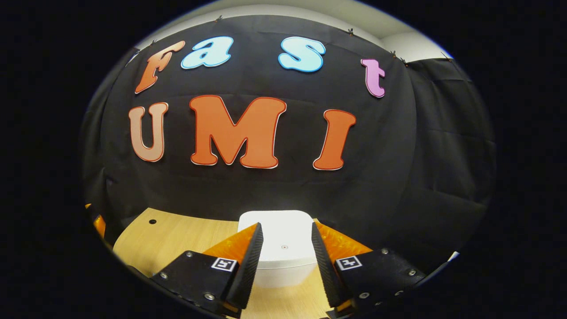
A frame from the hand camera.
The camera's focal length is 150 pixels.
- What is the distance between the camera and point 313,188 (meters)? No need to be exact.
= 0.63
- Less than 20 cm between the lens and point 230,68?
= no
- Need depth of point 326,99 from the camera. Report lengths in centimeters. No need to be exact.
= 49
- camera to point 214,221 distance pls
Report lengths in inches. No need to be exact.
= 25
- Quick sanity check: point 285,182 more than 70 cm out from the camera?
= no
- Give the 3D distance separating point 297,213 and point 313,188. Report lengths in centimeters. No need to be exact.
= 25
